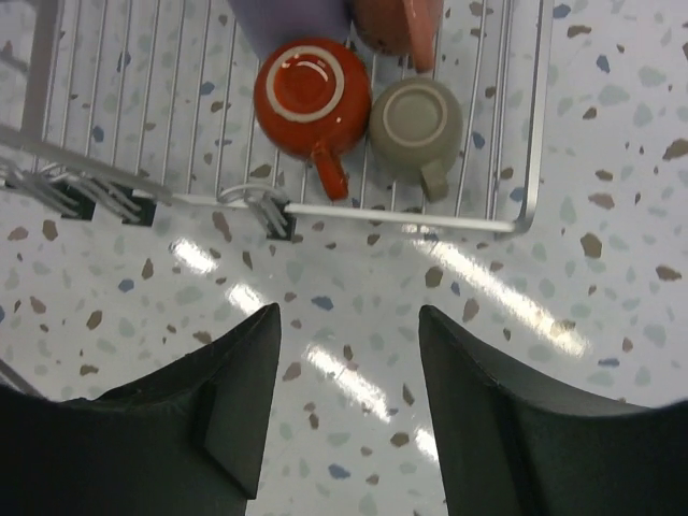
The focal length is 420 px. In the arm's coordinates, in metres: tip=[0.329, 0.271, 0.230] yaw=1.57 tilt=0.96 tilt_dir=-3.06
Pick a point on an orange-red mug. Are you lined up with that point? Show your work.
Orange-red mug: pixel (398, 27)
Going straight down, the gripper lands at: (380, 306)
Gap right in the picture ≈ 0.019 m
Gap up in the picture ≈ 0.188 m
Picture right, in the arm's axes = (cos(yaw), sin(yaw)) = (cos(1.57), sin(1.57)) = (0.001, 1.000)
Picture up, in the arm's axes = (-sin(yaw), cos(yaw)) = (-1.000, 0.001)
Move = gap right × picture right + gap up × picture up = 0.019 × (0.001, 1.000) + 0.188 × (-1.000, 0.001) = (-0.188, 0.019) m
Target = tip + move = (0.329, 0.271) + (-0.188, 0.019) = (0.141, 0.290) m
Distance to move = √((-0.188)² + 0.019²) = 0.189 m
Lined up (within 0.02 m)? 0.189 ≥ 0.02, so no
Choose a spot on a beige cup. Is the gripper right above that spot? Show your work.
Beige cup: pixel (416, 124)
Going straight down, the gripper lands at: (380, 306)
Gap right in the picture ≈ 0.030 m
Gap up in the picture ≈ 0.115 m
Picture right, in the arm's axes = (cos(yaw), sin(yaw)) = (cos(1.57), sin(1.57)) = (0.001, 1.000)
Picture up, in the arm's axes = (-sin(yaw), cos(yaw)) = (-1.000, 0.001)
Move = gap right × picture right + gap up × picture up = 0.030 × (0.001, 1.000) + 0.115 × (-1.000, 0.001) = (-0.115, 0.030) m
Target = tip + move = (0.329, 0.271) + (-0.115, 0.030) = (0.214, 0.301) m
Distance to move = √((-0.115)² + 0.030²) = 0.119 m
Lined up (within 0.02 m)? 0.119 ≥ 0.02, so no
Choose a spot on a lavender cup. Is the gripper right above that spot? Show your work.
Lavender cup: pixel (271, 24)
Going straight down, the gripper lands at: (380, 306)
Gap right in the picture ≈ -0.064 m
Gap up in the picture ≈ 0.187 m
Picture right, in the arm's axes = (cos(yaw), sin(yaw)) = (cos(1.57), sin(1.57)) = (0.001, 1.000)
Picture up, in the arm's axes = (-sin(yaw), cos(yaw)) = (-1.000, 0.001)
Move = gap right × picture right + gap up × picture up = -0.064 × (0.001, 1.000) + 0.187 × (-1.000, 0.001) = (-0.187, -0.064) m
Target = tip + move = (0.329, 0.271) + (-0.187, -0.064) = (0.142, 0.207) m
Distance to move = √((-0.187)² + (-0.064)²) = 0.198 m
Lined up (within 0.02 m)? 0.198 ≥ 0.02, so no
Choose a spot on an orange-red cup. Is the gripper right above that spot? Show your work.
Orange-red cup: pixel (312, 91)
Going straight down, the gripper lands at: (380, 306)
Gap right in the picture ≈ -0.036 m
Gap up in the picture ≈ 0.138 m
Picture right, in the arm's axes = (cos(yaw), sin(yaw)) = (cos(1.57), sin(1.57)) = (0.001, 1.000)
Picture up, in the arm's axes = (-sin(yaw), cos(yaw)) = (-1.000, 0.001)
Move = gap right × picture right + gap up × picture up = -0.036 × (0.001, 1.000) + 0.138 × (-1.000, 0.001) = (-0.138, -0.036) m
Target = tip + move = (0.329, 0.271) + (-0.138, -0.036) = (0.191, 0.235) m
Distance to move = √((-0.138)² + (-0.036)²) = 0.143 m
Lined up (within 0.02 m)? 0.143 ≥ 0.02, so no
